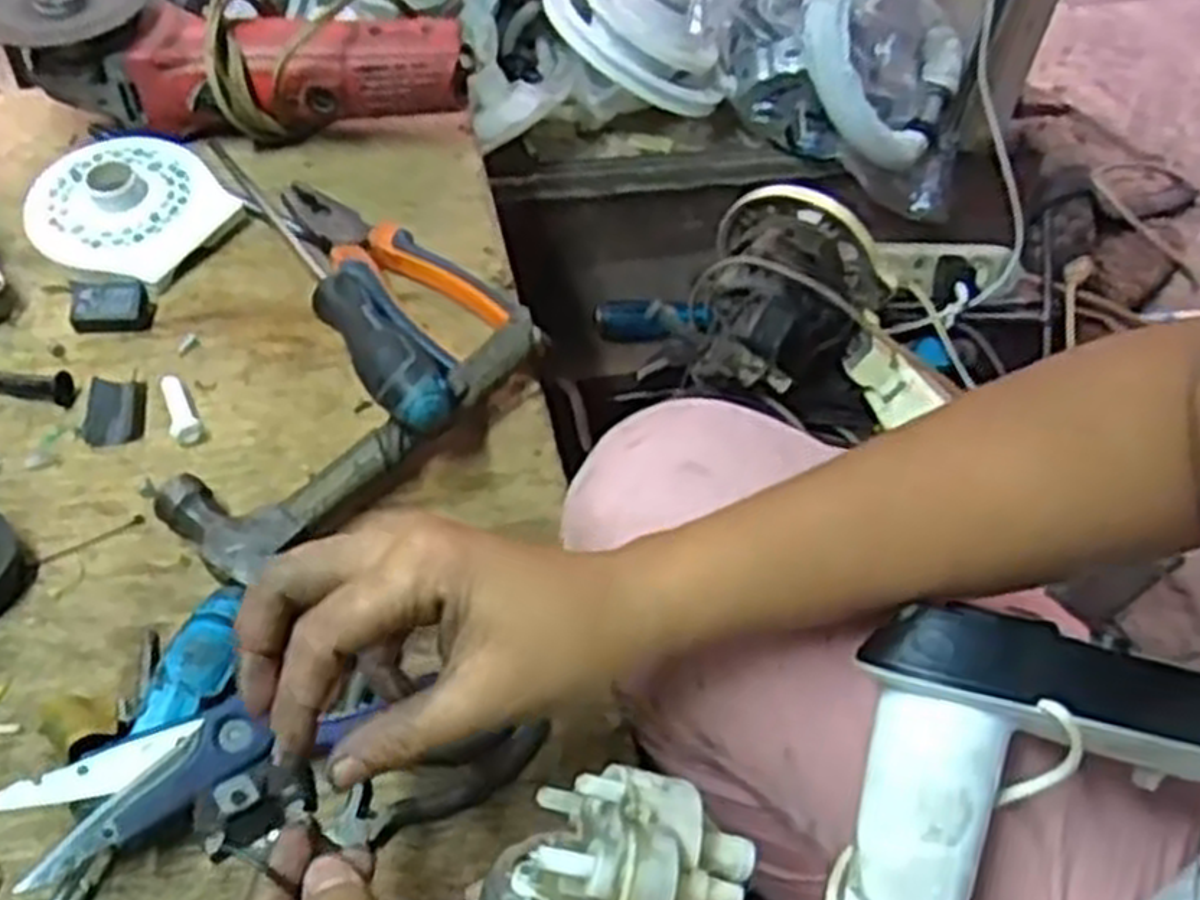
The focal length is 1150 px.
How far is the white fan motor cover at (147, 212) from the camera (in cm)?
68.4
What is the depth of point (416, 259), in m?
0.652
